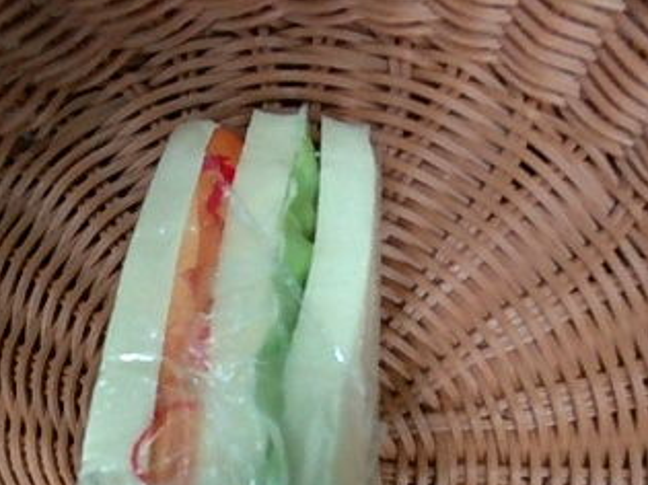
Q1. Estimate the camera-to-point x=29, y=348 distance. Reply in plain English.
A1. Point x=29, y=348 lies at roughly 22.5 centimetres from the camera.

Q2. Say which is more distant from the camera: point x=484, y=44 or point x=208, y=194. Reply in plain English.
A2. Between point x=208, y=194 and point x=484, y=44, the one that lies farther from the camera is point x=484, y=44.

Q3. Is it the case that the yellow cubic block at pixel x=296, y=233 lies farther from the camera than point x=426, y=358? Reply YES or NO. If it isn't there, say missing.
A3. missing

